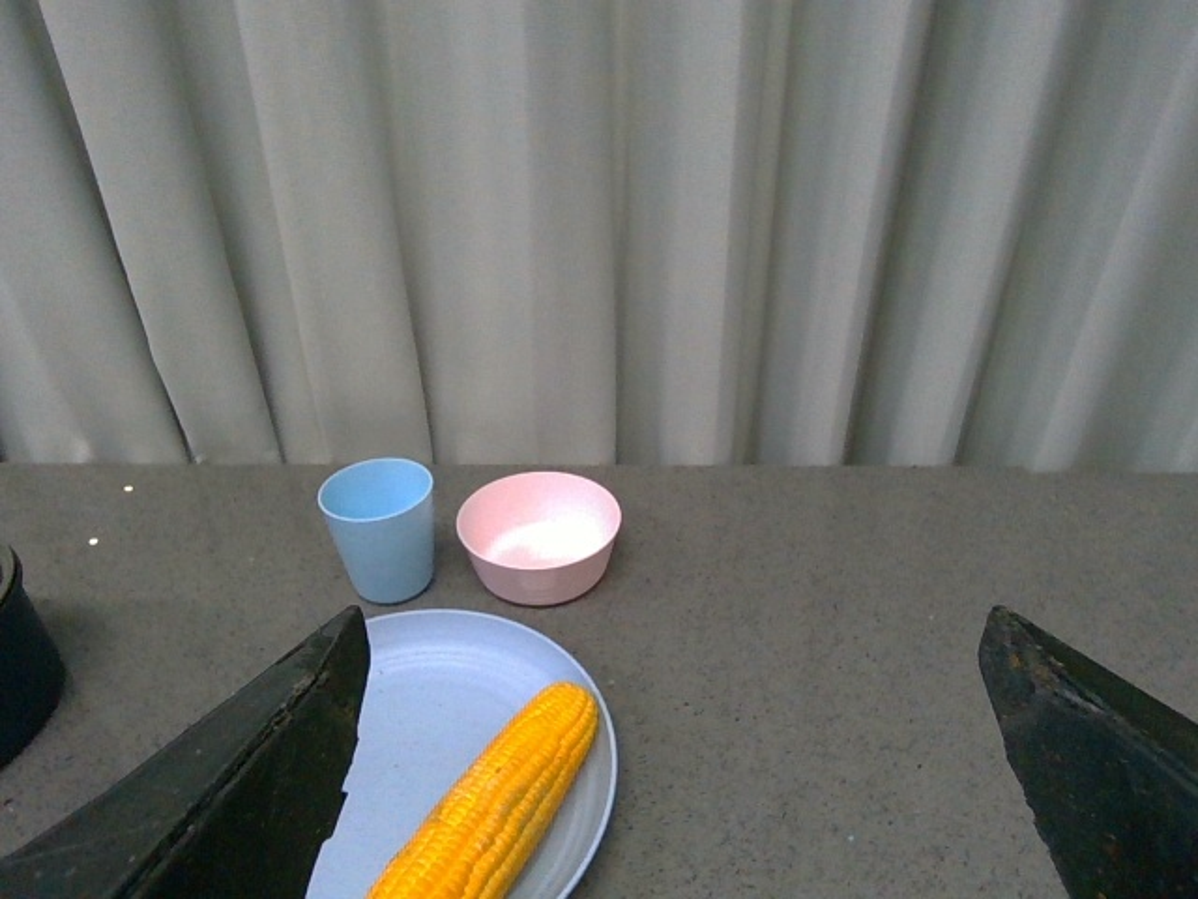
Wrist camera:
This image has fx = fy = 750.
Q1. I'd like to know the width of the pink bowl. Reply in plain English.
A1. 11.5 centimetres or so.

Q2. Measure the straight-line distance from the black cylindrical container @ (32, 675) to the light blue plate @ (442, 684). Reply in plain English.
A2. Approximately 24.0 centimetres.

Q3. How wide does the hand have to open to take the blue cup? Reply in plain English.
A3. About 6.9 centimetres.

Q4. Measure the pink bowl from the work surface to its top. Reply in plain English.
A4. Its top is 4.0 centimetres up.

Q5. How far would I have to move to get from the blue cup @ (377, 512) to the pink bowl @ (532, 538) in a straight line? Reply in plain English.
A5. Somewhere around 12.3 centimetres.

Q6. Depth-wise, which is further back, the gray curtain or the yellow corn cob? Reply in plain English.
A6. Looks like the gray curtain.

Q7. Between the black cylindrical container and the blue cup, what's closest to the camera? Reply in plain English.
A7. The black cylindrical container, I think.

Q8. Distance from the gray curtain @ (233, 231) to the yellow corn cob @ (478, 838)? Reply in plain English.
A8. Straight line: 51.6 centimetres.

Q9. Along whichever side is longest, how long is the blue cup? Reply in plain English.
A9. Roughly 10.4 centimetres at its longest.

